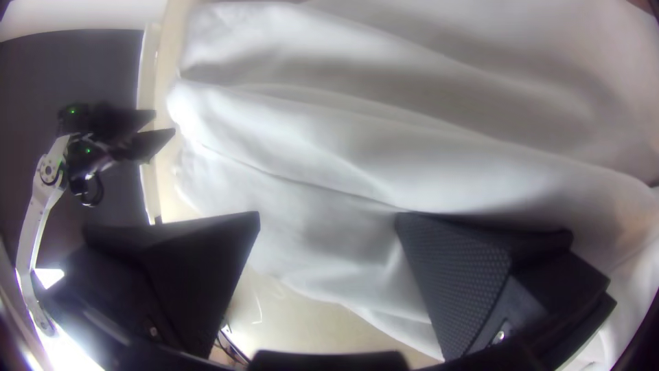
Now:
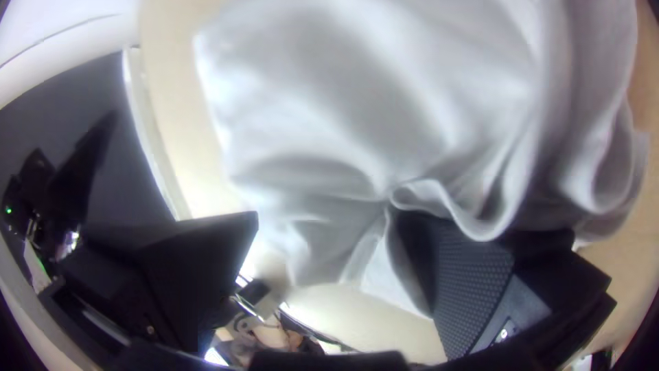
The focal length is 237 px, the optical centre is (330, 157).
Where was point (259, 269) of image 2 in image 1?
hidden
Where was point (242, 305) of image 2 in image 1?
hidden
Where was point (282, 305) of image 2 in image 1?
[225, 329]
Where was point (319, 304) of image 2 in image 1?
[263, 339]
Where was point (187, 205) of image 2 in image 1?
[159, 196]
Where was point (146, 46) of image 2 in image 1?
[166, 22]
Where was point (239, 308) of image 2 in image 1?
hidden
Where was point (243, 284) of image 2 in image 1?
hidden
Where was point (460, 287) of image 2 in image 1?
on the gripper
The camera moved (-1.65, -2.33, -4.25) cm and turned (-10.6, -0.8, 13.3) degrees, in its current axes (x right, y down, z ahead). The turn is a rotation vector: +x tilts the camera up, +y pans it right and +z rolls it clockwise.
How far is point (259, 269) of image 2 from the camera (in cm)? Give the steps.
Match in image 1: hidden, so can't triangulate
Estimated depth ≈ 39.8 cm
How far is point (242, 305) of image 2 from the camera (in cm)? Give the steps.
Match in image 1: hidden, so can't triangulate
Estimated depth ≈ 39.0 cm
